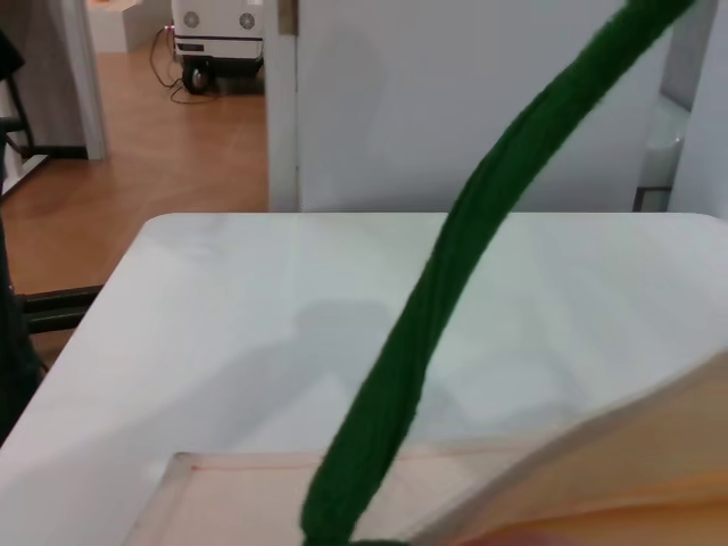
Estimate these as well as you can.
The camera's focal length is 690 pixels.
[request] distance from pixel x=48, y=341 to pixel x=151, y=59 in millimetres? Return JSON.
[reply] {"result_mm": 2764}
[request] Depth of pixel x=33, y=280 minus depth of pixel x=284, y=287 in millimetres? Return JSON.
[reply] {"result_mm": 1332}
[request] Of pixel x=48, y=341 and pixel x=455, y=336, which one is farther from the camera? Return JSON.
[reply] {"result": "pixel x=48, y=341"}
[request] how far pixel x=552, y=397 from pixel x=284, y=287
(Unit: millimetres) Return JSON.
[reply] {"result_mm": 223}
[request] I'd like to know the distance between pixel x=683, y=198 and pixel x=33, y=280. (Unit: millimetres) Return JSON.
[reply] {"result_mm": 1685}
